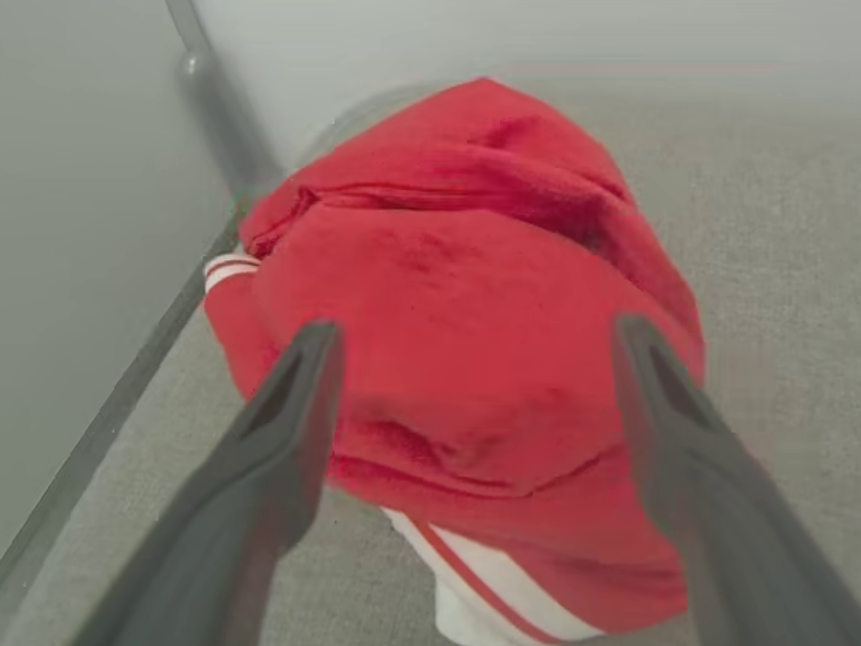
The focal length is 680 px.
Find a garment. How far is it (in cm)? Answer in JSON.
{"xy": [452, 237], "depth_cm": 17.2}
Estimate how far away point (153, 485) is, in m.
0.243
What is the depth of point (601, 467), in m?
0.166
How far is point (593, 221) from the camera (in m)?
0.178
